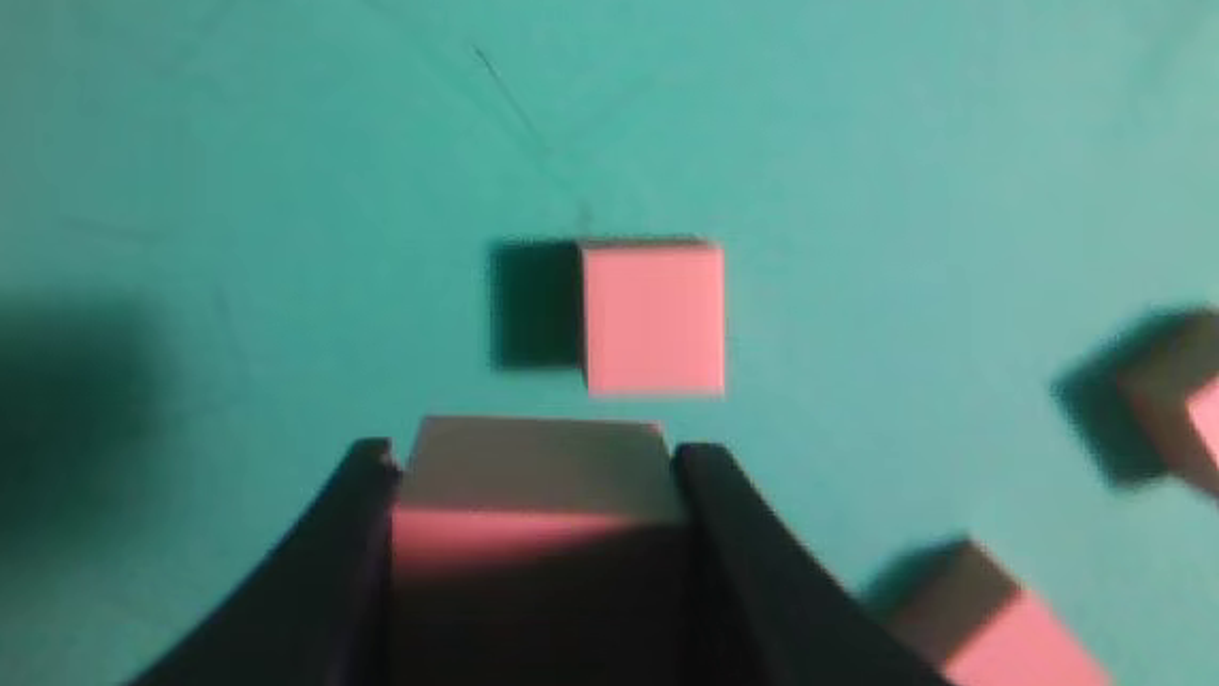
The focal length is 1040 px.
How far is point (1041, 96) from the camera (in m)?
0.27
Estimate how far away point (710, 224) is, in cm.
26.3
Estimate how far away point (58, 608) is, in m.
0.26
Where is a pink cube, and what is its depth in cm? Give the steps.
Position in the image: (653, 292)
Endpoints: (653, 241), (653, 393)
Size in the image = 393 − 241 = 152 px
True size ≈ 3.3 cm
Distance from the camera = focal length × true size / size in the image = 1040 × 3.3 / 152 = 22.6 cm
